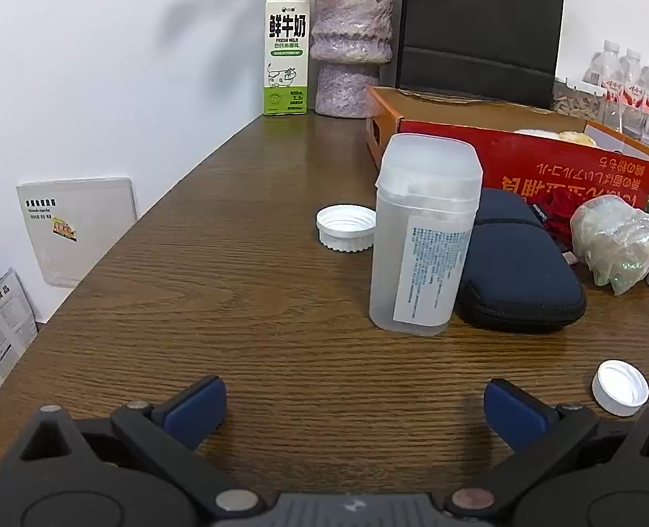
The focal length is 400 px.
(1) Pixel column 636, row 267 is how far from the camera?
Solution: The camera is 199 millimeters from pixel column 636, row 267.
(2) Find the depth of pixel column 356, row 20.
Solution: I'd say 535 millimeters.
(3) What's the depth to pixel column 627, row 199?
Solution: Roughly 298 millimeters.
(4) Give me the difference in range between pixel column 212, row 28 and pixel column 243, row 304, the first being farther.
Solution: Approximately 457 millimeters.
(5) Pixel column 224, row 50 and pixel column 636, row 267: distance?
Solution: Roughly 755 millimeters in a straight line.
